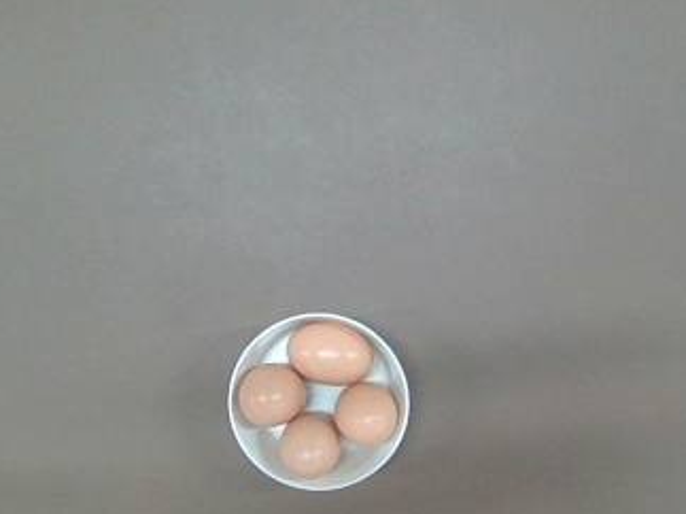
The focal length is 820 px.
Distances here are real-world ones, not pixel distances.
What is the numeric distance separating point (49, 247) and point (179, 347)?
0.113 m

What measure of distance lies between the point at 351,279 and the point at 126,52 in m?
0.214

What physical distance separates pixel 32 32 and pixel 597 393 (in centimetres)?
46.0

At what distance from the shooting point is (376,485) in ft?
1.903

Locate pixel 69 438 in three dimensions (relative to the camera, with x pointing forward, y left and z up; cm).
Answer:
(58.8, 19.7, -13.1)

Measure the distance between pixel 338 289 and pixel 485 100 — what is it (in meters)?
0.162

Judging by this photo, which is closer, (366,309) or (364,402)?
(364,402)

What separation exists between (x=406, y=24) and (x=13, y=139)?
278mm

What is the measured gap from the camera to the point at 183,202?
1.901ft

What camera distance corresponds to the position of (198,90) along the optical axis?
57.6 centimetres

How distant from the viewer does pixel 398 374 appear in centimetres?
54.1

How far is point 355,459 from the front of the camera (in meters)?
0.547

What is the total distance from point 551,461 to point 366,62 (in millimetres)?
307

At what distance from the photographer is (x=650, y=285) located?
56.7 cm

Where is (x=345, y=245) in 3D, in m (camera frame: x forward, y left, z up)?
(0.575, -0.002, 0.007)

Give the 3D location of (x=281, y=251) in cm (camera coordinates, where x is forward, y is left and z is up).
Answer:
(57.7, 4.2, 0.2)

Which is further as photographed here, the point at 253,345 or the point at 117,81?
the point at 117,81

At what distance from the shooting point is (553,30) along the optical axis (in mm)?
565

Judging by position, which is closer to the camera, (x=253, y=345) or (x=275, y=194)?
(x=253, y=345)

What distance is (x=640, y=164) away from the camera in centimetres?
56.5

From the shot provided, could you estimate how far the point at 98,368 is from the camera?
58.6 cm
